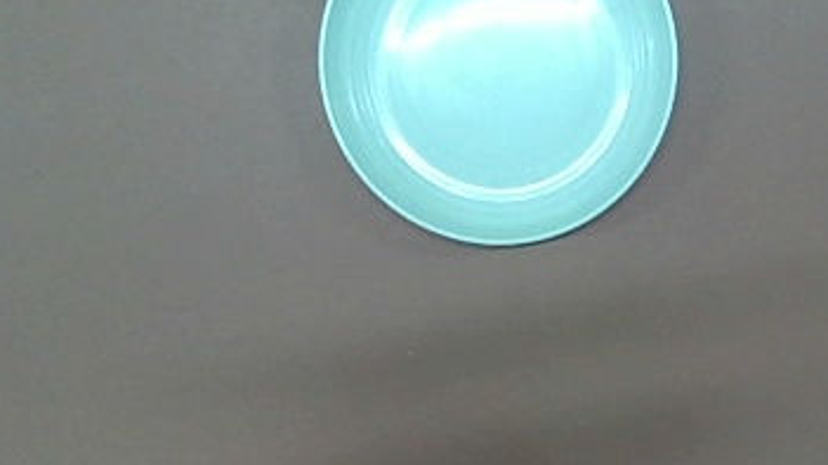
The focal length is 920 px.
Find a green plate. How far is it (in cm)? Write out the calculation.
Position in the image: (498, 60)
Opposite edges: (319, 61), (678, 61)
Apparent span = 678 − 319 = 359 px
Physical span ≈ 19.8 cm
Distance = focal length × physical span / apparent span = 920 × 19.8 / 359 = 50.7 cm
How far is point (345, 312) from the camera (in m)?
0.55
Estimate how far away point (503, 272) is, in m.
0.55
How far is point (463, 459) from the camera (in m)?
0.57
